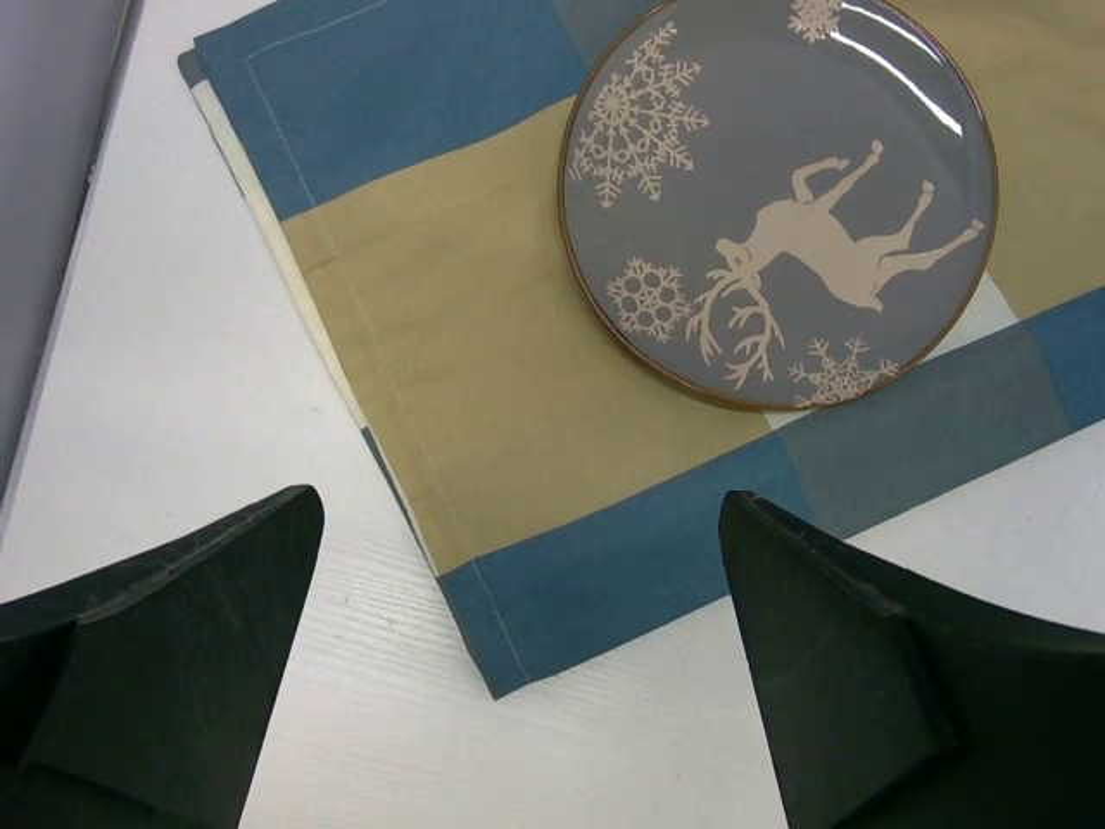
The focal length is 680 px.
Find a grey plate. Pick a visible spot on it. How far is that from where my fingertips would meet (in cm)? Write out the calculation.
Where the fingertips would meet: at (520, 502), depth ~ 14.9 cm
Grey plate: at (781, 177), depth ~ 33.6 cm
Forward = object depth - fingertip depth = 33.6 - 14.9 = 18.7 cm
Right of the fingertips ~ 12.4 cm
Down from the fingertips ~ -14.2 cm
Total distance = sqrt(forward**2 + right**2 + down**2) = sqrt(18.7**2 + 12.4**2 + (-14.2)**2) = 26.6 cm
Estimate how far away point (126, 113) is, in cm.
34.0
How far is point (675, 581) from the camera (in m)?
0.332
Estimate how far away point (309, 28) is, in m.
0.339
